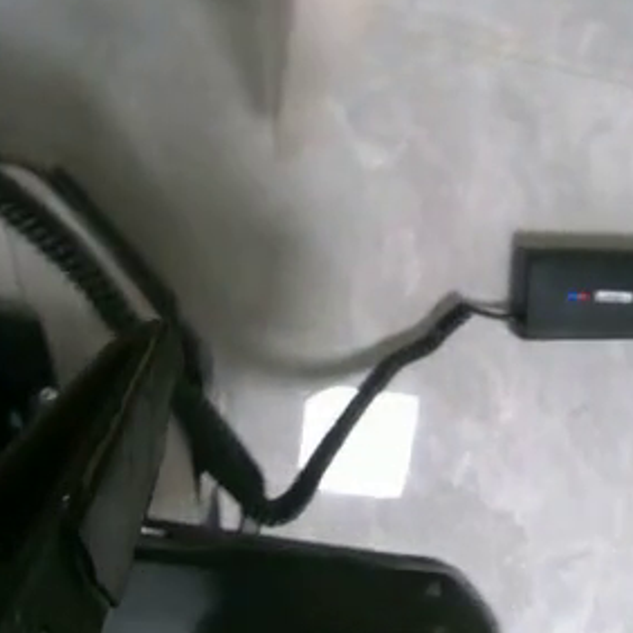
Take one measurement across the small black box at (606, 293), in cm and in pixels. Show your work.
Actual size ≈ 9.4 cm
Endpoints: (606, 248), (606, 337)
Size in pixels = 337 - 248 = 89 px
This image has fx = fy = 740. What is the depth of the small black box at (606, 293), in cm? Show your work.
Depth = focal length × actual size / size in pixels = 740 × 9.4 / 89 = 78.2 cm
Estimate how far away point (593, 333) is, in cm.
77.9
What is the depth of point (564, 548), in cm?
88.8
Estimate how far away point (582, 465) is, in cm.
85.6
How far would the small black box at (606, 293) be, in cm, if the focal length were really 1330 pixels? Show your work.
Depth = focal length × actual size / size in pixels = 1330 × 9.4 / 89 = 140.5 cm
